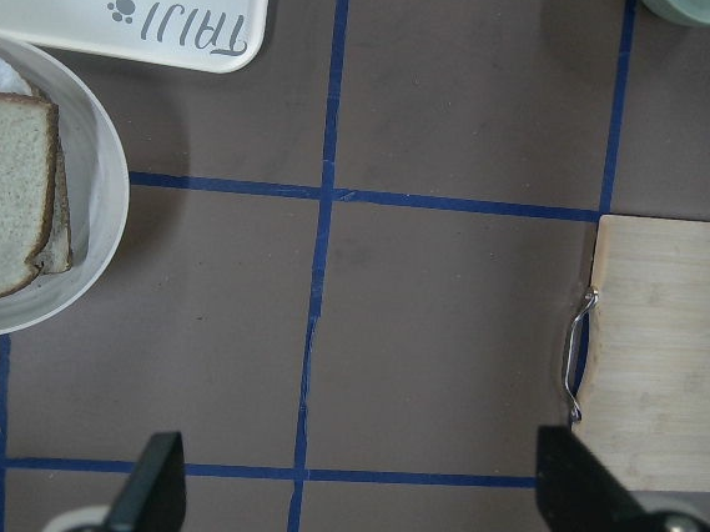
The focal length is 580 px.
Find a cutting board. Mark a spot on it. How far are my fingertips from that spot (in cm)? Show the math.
Where the fingertips would meet: at (355, 441), depth ≈ 16.0 cm
Cutting board: at (644, 394), depth ≈ 49.9 cm
Forward = object depth − fingertip depth = 49.9 − 16.0 = 33.9 cm
Right of the fingertips ≈ 27.4 cm
Down from the fingertips ≈ 8.2 cm
Distance = √(forward² + right² + down²) = √(33.9² + 27.4² + 8.2²) = 44.4 cm
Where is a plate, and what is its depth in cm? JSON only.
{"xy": [99, 187], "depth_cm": 43.4}
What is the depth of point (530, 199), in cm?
48.3
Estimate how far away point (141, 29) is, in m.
0.441
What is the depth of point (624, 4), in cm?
47.1
